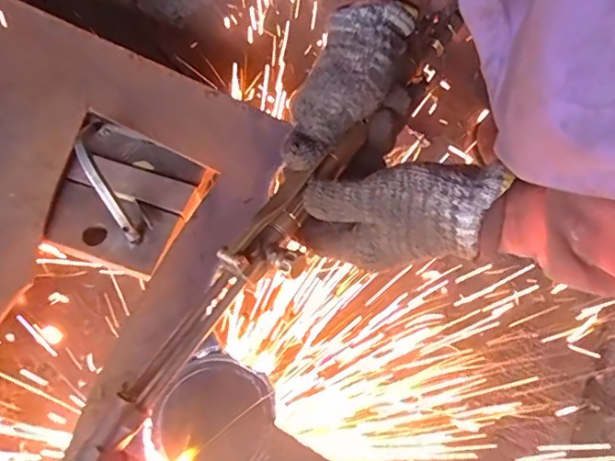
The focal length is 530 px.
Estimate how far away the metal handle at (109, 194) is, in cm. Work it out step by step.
Edge pixels: (84, 125), (136, 244)
Actual size ≈ 11.3 cm
Size in the image = √((136 - 84)² + (244 - 125)²) = 130 px
Depth = focal length · actual size / size in the image = 530 · 11.3 / 130 = 46.1 cm
